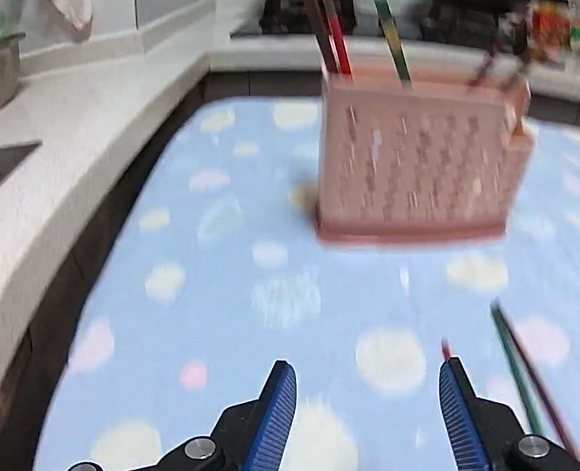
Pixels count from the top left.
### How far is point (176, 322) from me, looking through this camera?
Approximately 28.6 cm

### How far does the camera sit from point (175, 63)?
Approximately 64.9 cm

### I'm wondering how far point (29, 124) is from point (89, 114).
Approximately 10.6 cm

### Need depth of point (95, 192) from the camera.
Approximately 37.5 cm

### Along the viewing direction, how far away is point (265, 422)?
Approximately 8.8 cm

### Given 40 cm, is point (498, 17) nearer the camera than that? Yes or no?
No

